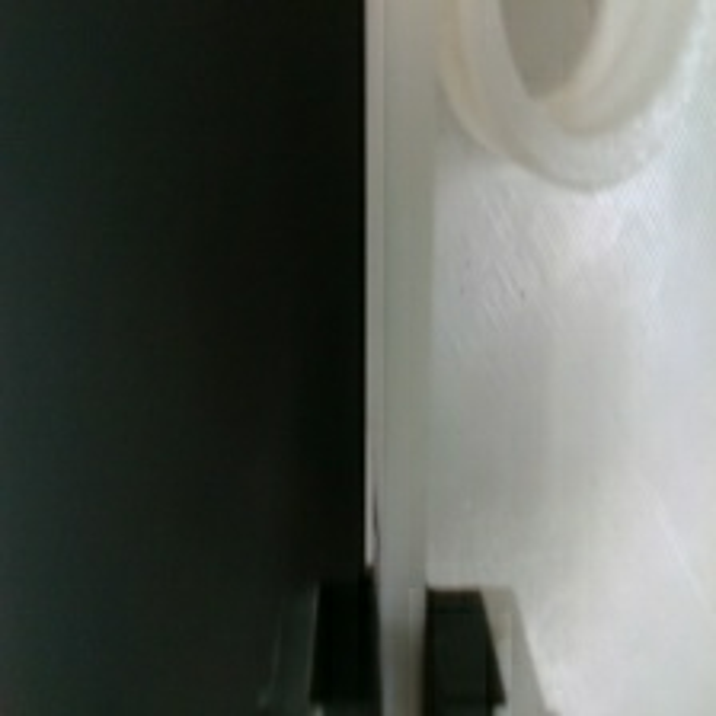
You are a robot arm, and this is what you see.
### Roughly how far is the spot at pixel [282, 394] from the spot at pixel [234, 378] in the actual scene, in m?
0.009 m.

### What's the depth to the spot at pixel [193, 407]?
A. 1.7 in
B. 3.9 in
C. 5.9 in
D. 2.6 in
B.

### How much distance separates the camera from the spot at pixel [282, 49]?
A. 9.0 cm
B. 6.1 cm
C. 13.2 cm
A.

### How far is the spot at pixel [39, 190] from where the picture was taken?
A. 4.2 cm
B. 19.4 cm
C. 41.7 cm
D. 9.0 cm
D.

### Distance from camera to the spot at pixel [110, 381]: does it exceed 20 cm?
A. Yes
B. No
B.

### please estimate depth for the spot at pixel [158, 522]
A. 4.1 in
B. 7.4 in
A.

